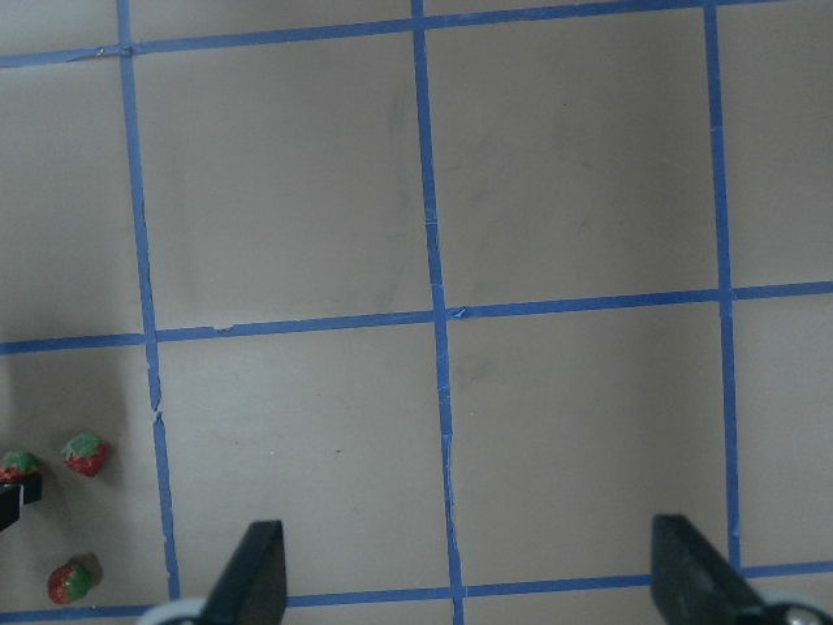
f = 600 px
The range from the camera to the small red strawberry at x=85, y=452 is 19.5 in.
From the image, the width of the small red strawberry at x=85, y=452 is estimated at 1.3 in.
